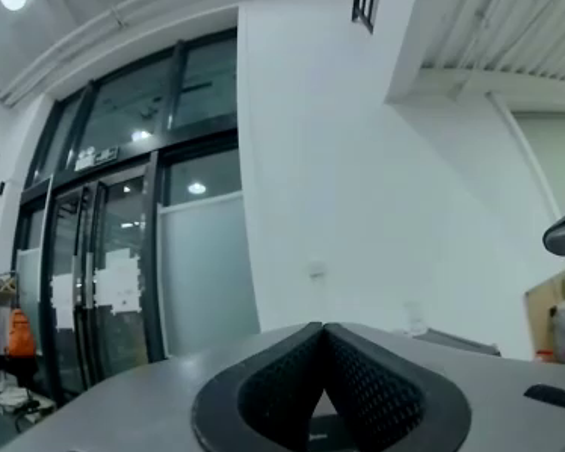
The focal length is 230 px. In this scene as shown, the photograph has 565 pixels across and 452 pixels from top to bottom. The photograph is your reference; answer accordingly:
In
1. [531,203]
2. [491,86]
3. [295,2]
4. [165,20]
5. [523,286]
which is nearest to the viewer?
[523,286]

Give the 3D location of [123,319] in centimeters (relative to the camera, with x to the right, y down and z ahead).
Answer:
(-138.0, 80.4, 174.7)

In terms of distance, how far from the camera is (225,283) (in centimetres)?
169.8

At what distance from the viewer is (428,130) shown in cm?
140.6

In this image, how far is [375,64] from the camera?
1.50 m

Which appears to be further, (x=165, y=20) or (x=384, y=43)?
(x=165, y=20)

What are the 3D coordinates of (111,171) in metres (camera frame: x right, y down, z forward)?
(-1.807, -0.537, 2.123)

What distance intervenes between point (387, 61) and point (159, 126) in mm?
2215

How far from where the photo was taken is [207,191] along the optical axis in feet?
6.60

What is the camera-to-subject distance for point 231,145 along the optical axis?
2058 mm

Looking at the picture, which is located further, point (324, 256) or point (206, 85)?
point (206, 85)

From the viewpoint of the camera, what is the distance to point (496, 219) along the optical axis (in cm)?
116.9

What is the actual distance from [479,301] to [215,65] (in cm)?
352.9

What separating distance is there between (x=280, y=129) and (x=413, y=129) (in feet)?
3.25

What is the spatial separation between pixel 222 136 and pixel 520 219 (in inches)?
100.09

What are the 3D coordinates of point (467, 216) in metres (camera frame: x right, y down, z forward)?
(1.209, -0.046, 1.212)

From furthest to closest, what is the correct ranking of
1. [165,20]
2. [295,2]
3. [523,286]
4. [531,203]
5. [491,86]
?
[165,20] → [295,2] → [491,86] → [531,203] → [523,286]

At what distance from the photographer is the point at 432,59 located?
1365mm

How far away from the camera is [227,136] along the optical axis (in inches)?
78.37

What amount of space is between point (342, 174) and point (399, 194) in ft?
1.29

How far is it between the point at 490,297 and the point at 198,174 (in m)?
2.49

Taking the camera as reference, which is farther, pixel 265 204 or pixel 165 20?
pixel 165 20

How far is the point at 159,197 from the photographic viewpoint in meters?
1.99
